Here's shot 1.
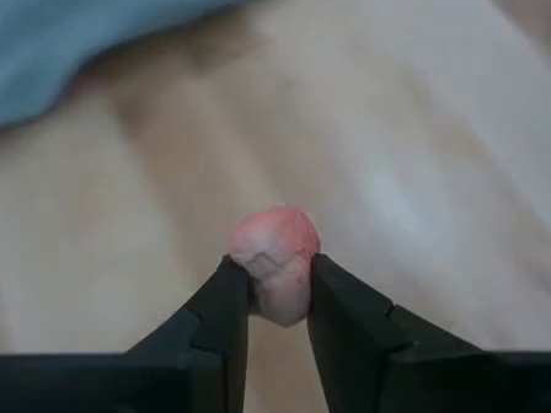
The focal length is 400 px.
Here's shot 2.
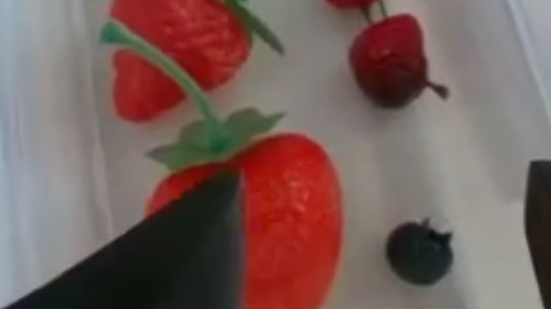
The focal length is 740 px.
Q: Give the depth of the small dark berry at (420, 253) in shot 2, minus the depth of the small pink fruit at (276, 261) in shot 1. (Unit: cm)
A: 7.6 centimeters
